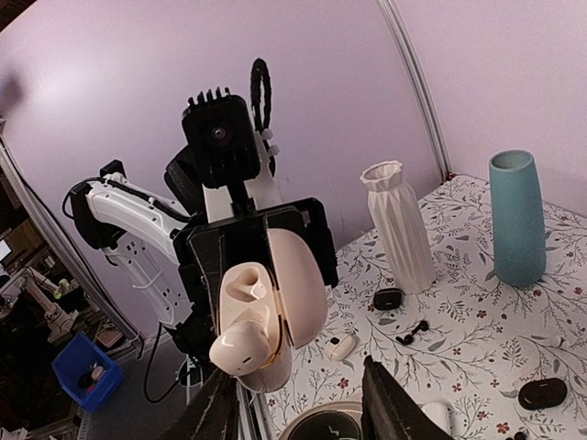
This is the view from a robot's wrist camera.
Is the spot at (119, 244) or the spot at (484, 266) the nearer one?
spot at (119, 244)

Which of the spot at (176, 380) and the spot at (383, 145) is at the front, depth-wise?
spot at (176, 380)

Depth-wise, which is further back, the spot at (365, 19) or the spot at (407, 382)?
spot at (365, 19)

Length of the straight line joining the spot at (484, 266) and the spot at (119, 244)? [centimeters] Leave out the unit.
63.4

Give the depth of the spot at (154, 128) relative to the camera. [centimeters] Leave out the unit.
63.4

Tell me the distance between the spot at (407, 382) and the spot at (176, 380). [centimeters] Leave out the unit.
48.7

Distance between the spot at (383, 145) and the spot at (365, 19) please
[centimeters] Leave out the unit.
34.1

